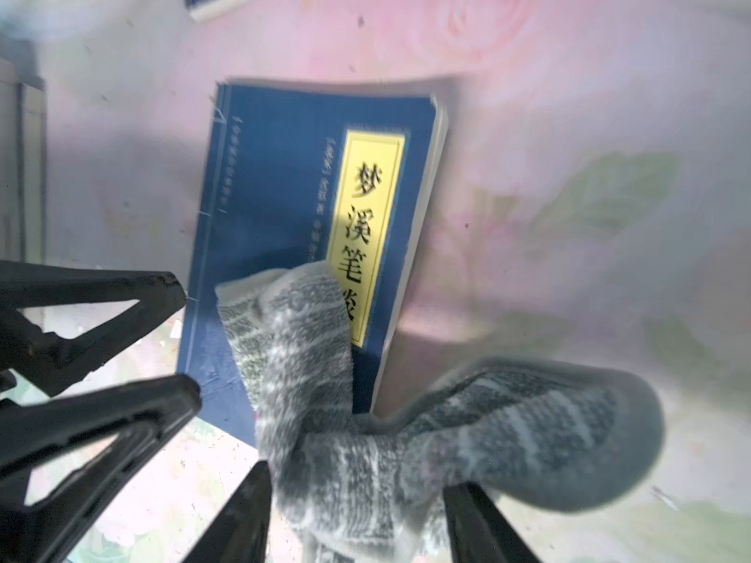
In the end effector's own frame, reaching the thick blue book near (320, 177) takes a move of 1.7 cm to the left, 6.4 cm up and 9.7 cm forward.
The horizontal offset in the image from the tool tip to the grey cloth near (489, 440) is 3.5 cm to the right.
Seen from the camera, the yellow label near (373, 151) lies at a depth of 14.2 cm.
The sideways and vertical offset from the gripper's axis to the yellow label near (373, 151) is 0.8 cm to the right and 7.5 cm up.
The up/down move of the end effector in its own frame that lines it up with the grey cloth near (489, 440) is 1.3 cm up.
